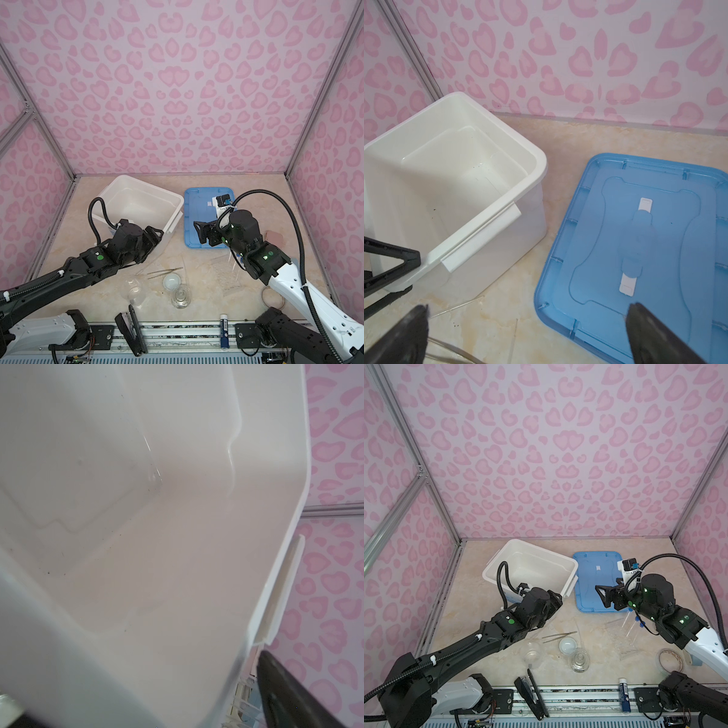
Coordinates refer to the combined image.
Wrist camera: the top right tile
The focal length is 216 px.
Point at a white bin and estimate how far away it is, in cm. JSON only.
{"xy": [454, 199], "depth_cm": 49.2}
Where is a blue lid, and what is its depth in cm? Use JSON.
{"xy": [653, 233], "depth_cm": 34.8}
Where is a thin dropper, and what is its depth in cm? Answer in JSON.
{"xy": [450, 309], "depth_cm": 36.6}
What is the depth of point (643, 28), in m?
0.403
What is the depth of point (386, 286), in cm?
19.6
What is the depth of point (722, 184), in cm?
36.6
